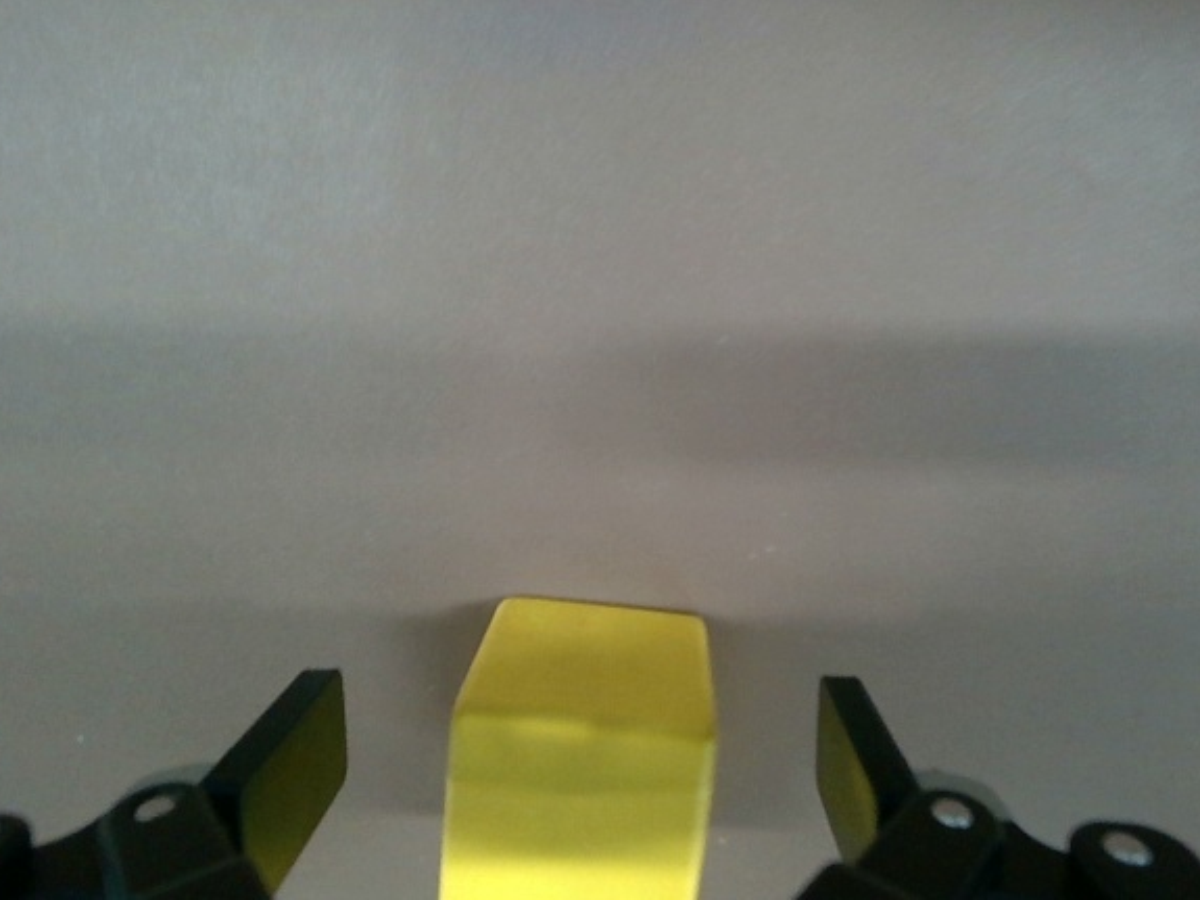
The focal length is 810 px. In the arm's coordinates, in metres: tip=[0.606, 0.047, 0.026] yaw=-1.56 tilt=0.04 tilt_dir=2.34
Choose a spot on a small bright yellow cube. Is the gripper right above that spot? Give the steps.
Small bright yellow cube: at (579, 742)
Spot straight below the gripper: (588, 696)
Offset right in the picture ≈ 0.000 m
Offset up in the picture ≈ 0.000 m
Picture right, in the arm's axes = (cos(yaw), sin(yaw)) = (cos(-1.56), sin(-1.56)) = (0.011, -1.000)
Picture up, in the arm's axes = (-sin(yaw), cos(yaw)) = (1.000, 0.011)
Move = offset right × picture right + offset up × picture up = 0.000 × (0.011, -1.000) + 0.000 × (1.000, 0.011) = (0.000, 0.000) m
Goal = tip + move = (0.606, 0.047) + (0.000, 0.000) = (0.606, 0.047) m
Distance to move = √(0.000² + 0.000²) = 0.000 m
Lined up (within 0.02 m)? 0.000 < 0.02, so yes
